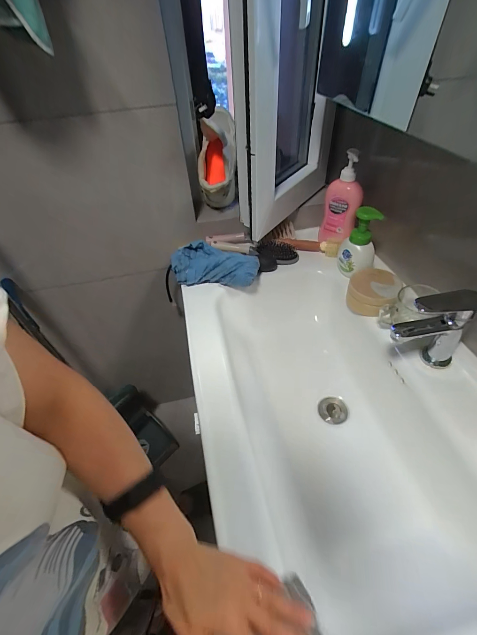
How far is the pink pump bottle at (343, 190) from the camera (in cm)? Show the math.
Edge pixels: (352, 148), (335, 242)
Actual size across the line of sight ≈ 23.1 cm
Size in pixels = sqrt((352 - 335)^2 + (242 - 148)^2) = 96 px
Focal length ≈ 300 px
Distance from the camera = focal length * actual size / size in pixels = 300 * 23.1 / 96 = 72.2 cm
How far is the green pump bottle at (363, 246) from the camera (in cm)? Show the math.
Edge pixels: (366, 206), (349, 277)
Actual size across the line of sight ≈ 16.5 cm
Size in pixels = sqrt((366 - 349)^2 + (277 - 206)^2) = 73 px
Distance from the camera = focal length * actual size / size in pixels = 300 * 16.5 / 73 = 67.8 cm
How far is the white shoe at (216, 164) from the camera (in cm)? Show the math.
Edge pixels: (216, 106), (216, 209)
Actual size across the line of sight ≈ 25.8 cm
Size in pixels = 209 - 106 = 103 px
Distance from the camera = focal length * actual size / size in pixels = 300 * 25.8 / 103 = 75.1 cm
